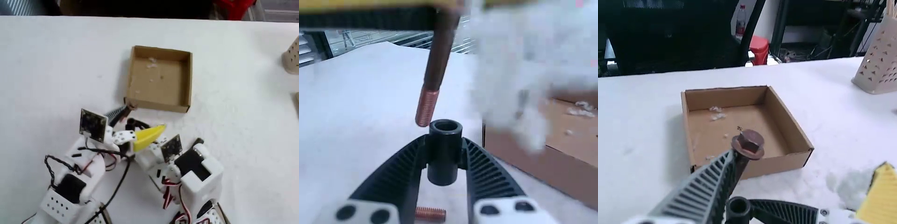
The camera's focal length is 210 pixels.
Along the camera's viewing axis, the point at (440,184) is 5.1 inches out.
When the point at (367,138) and the sleeve @ (443,158) are compared by distance to the camera, the closer is the sleeve @ (443,158).
The point at (384,96) lies at roughly 14.2 inches from the camera.
The z-distance from the camera to the point at (386,84) is 16.0 inches.
